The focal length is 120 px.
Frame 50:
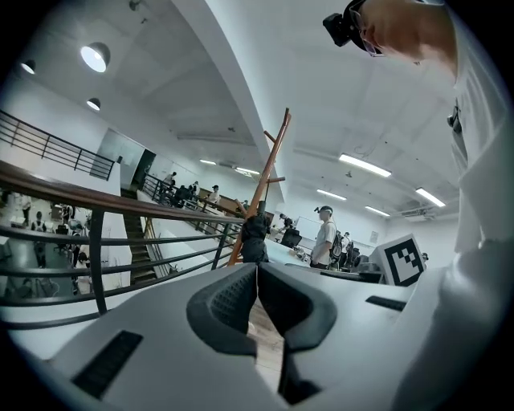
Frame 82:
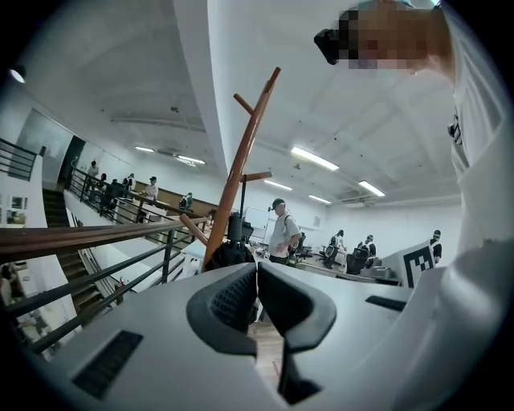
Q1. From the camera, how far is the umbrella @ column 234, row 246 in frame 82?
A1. About 0.27m.

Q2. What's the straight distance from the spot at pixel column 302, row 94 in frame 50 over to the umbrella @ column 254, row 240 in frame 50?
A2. About 2.87m.

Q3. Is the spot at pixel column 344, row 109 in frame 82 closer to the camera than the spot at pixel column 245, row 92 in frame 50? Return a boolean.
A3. False

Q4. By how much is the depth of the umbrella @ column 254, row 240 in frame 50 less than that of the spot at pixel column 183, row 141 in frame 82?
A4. 3.61m.

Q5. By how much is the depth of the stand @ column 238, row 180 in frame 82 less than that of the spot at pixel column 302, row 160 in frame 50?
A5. 4.04m.

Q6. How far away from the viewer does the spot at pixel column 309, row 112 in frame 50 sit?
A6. About 2.24m.

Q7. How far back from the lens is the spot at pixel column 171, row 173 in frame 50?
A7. About 5.07m.

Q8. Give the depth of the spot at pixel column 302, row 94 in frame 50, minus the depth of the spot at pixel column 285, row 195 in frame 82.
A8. -4.18m.

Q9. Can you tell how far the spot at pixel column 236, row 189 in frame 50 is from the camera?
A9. About 6.36m.

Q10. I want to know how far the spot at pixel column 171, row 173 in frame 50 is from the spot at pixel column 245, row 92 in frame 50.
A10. About 5.75m.

